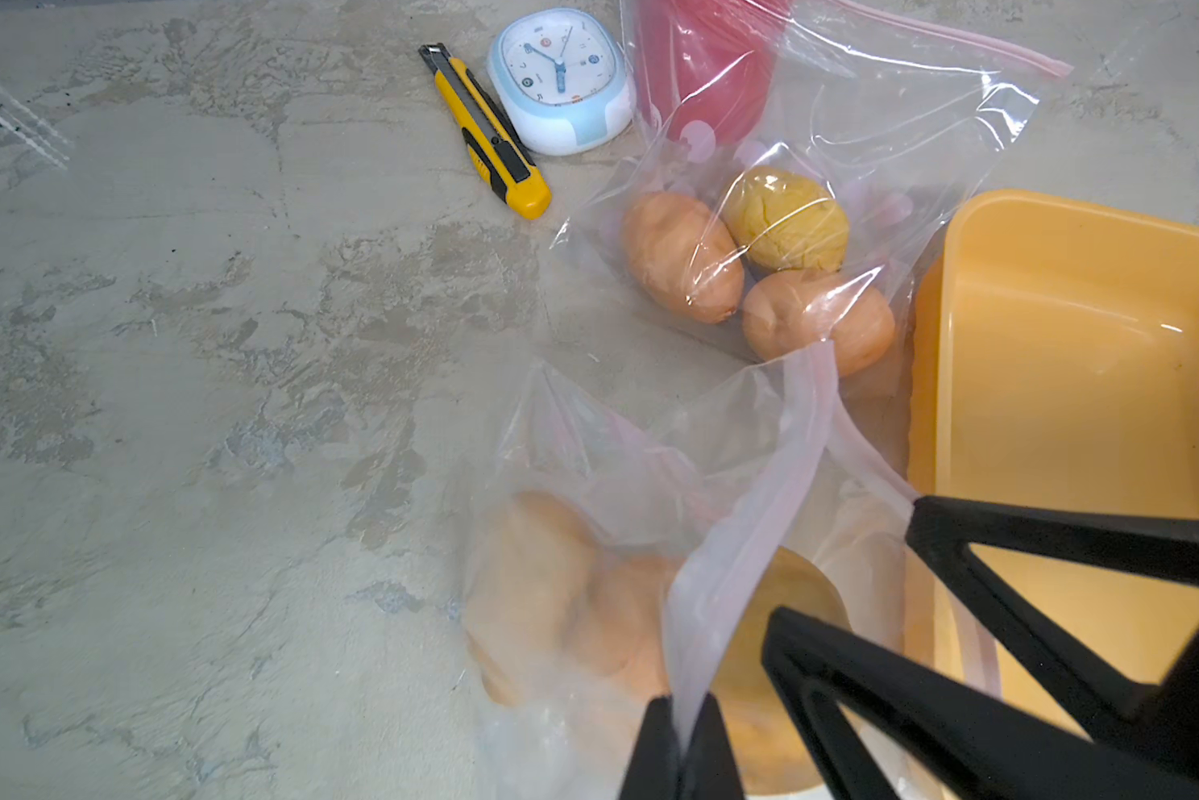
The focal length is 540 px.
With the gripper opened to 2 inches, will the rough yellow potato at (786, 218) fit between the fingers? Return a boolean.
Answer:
false
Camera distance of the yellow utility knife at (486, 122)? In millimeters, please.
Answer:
392 millimeters
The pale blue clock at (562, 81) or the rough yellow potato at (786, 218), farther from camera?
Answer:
the pale blue clock
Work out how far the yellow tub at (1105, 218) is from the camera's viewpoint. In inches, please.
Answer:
13.2 inches
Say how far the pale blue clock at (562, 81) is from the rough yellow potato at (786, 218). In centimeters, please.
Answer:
20.0 centimeters
